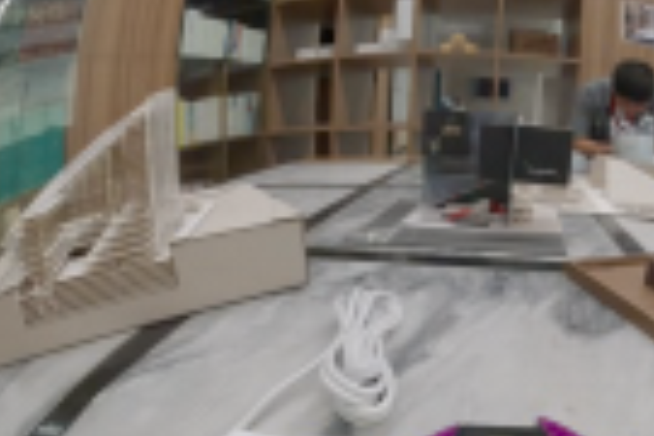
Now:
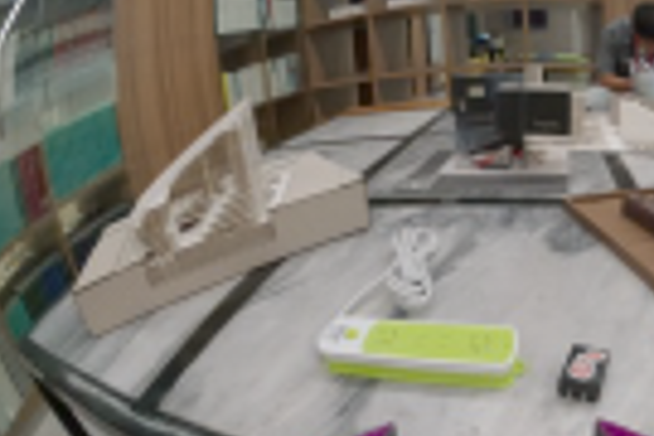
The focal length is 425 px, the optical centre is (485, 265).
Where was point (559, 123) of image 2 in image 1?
[557, 170]
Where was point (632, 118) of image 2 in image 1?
[621, 178]
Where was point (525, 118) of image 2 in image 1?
[516, 162]
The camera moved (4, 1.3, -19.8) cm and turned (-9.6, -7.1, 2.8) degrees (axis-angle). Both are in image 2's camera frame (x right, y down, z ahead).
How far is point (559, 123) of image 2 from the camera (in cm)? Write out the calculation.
Match in image 1: (557, 170)
Lens distortion: too large to triangulate
Depth by eye ≈ 84.3 cm
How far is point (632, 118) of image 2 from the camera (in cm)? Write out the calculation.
Match in image 1: (621, 178)
Lens distortion: too large to triangulate
Depth by eye ≈ 122.6 cm
